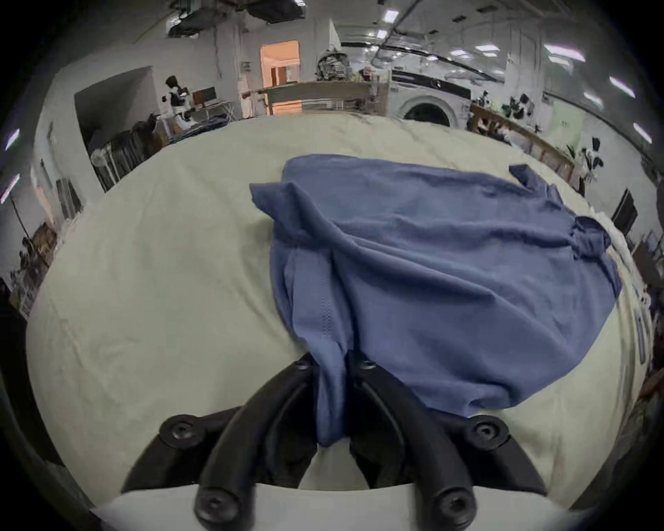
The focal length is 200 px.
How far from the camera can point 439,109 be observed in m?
0.917

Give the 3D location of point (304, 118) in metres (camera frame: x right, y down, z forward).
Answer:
(-0.092, -0.494, 0.537)

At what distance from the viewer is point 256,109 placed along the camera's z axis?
4.334 metres

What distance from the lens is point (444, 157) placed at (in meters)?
0.308

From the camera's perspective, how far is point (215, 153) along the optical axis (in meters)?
0.324

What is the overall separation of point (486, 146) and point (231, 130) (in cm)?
87.7

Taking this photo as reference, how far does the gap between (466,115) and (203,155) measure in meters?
1.555

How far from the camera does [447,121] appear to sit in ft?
3.212

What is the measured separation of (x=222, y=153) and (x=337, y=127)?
0.282 meters

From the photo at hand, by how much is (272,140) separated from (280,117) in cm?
39.6

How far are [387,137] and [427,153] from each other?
0.355 feet

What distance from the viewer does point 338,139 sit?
33.9 centimetres

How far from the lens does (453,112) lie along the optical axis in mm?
902

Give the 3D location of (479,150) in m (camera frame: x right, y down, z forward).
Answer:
(0.424, -0.335, 0.398)

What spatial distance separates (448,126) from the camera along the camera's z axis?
3.278 ft

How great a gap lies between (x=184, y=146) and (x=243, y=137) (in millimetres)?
263

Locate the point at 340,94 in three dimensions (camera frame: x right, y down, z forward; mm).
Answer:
(56, -1187, 1027)

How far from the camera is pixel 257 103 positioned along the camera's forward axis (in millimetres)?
4201
